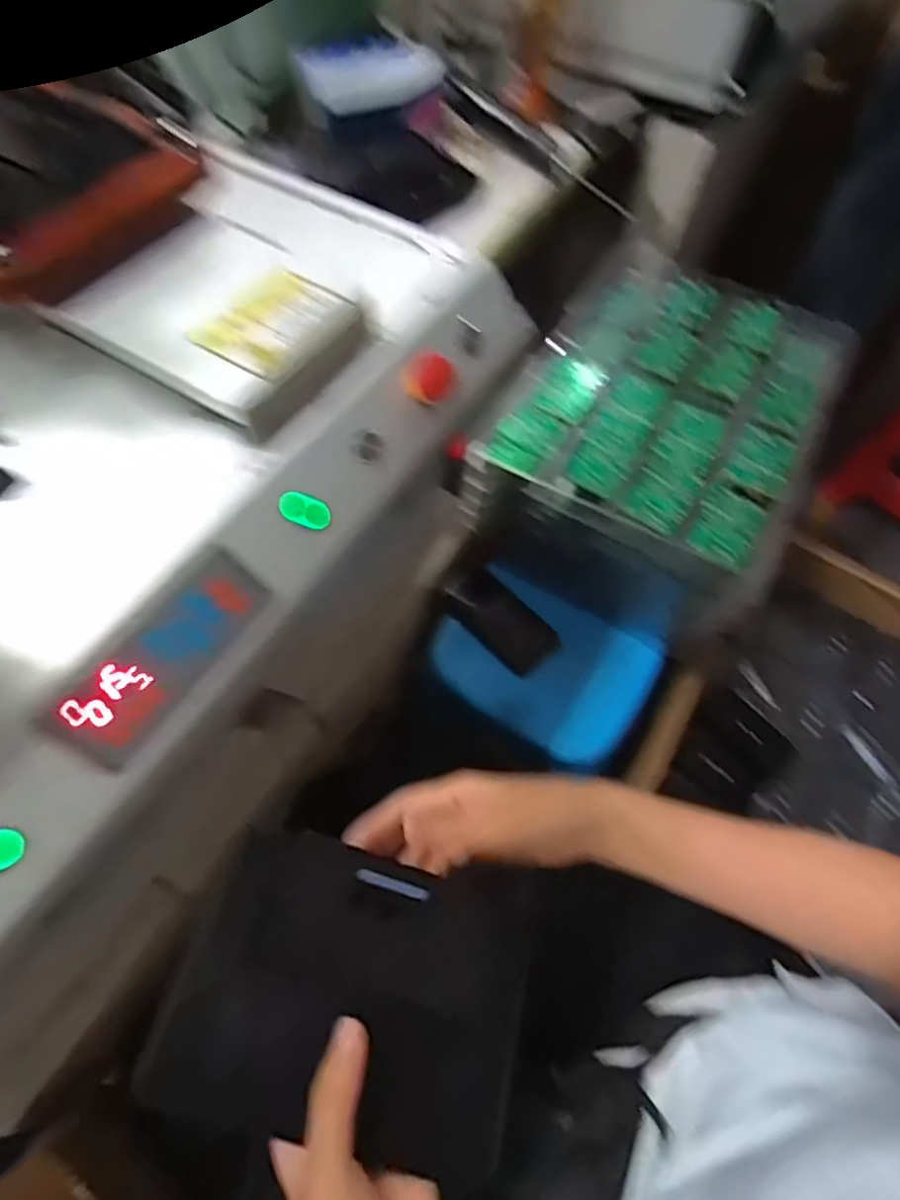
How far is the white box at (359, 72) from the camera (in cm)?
70.6
